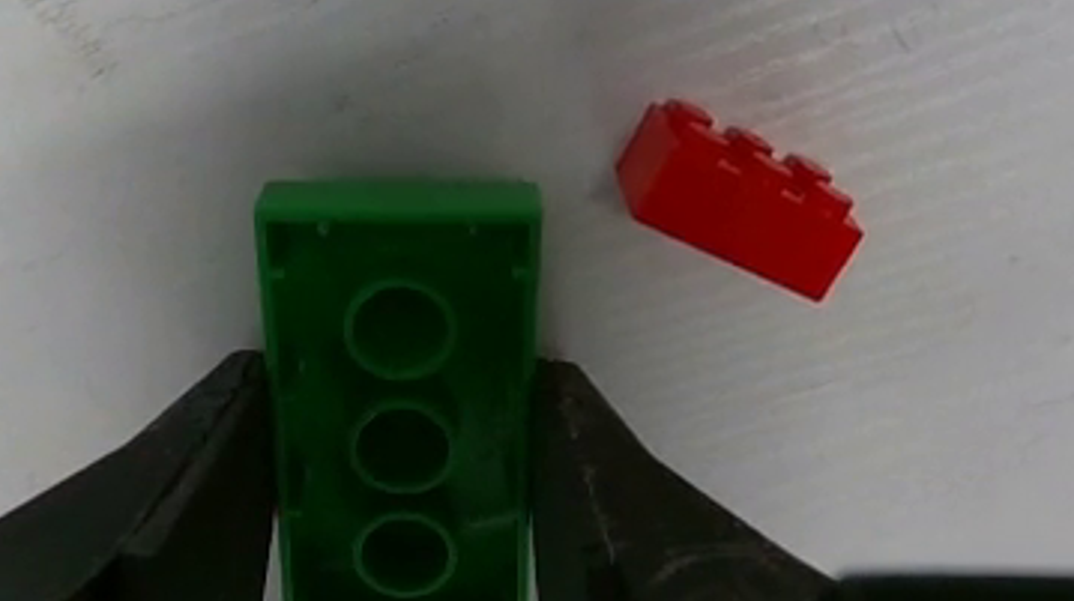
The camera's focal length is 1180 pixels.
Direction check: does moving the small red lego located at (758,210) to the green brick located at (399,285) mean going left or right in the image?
left
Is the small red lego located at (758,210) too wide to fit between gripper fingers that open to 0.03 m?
nope
